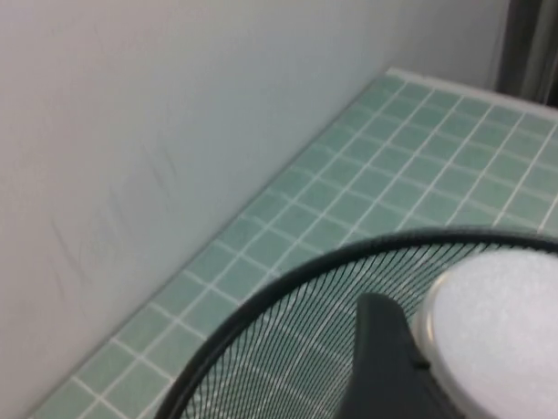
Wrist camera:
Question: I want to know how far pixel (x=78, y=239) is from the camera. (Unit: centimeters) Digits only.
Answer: 43.4

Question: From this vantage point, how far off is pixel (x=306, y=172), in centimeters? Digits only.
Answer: 64.7

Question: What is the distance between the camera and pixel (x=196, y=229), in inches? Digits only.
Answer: 21.8

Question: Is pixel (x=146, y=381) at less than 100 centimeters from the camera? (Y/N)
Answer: Y

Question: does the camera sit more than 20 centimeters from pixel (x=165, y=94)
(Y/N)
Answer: Y

